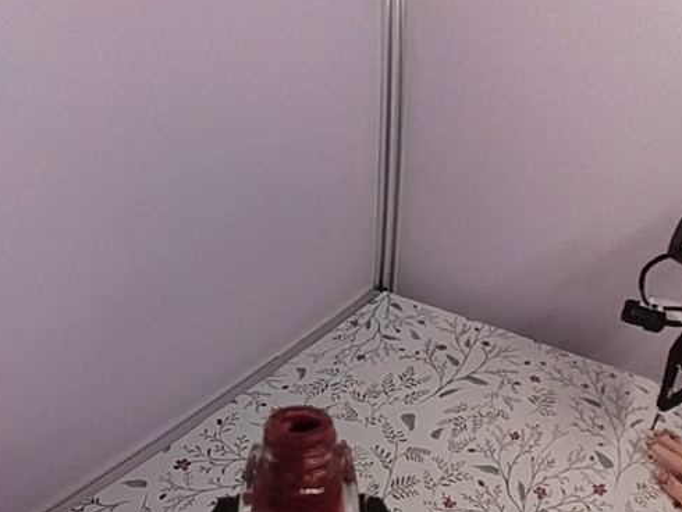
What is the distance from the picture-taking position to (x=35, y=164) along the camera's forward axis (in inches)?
13.24

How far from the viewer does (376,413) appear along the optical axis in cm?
56.4

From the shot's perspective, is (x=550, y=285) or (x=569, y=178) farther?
(x=550, y=285)

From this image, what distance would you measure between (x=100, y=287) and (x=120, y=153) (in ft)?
0.429

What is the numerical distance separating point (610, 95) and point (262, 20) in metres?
0.486

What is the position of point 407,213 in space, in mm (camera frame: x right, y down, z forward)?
(119, -76, 846)

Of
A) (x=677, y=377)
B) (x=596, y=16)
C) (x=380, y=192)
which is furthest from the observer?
(x=380, y=192)

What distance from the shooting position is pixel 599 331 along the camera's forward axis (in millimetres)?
699

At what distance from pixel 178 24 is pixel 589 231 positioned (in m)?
0.627

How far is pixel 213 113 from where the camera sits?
0.491m

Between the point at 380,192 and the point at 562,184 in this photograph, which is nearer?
the point at 562,184

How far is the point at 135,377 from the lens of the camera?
18.75 inches

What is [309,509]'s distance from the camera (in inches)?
2.84

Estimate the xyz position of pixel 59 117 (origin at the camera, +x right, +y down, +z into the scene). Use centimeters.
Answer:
(-23.7, -12.2, 34.4)

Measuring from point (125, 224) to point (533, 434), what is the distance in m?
0.521

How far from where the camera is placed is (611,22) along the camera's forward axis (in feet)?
1.798

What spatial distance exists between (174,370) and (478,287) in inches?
20.73

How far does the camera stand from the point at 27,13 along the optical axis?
0.955 ft

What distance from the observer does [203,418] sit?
540mm

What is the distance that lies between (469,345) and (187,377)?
0.416 metres

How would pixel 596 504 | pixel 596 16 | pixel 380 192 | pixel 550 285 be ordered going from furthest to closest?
pixel 380 192, pixel 550 285, pixel 596 16, pixel 596 504

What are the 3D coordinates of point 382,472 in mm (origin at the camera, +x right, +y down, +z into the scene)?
(48, 233, 477)

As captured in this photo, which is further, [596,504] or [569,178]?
[569,178]
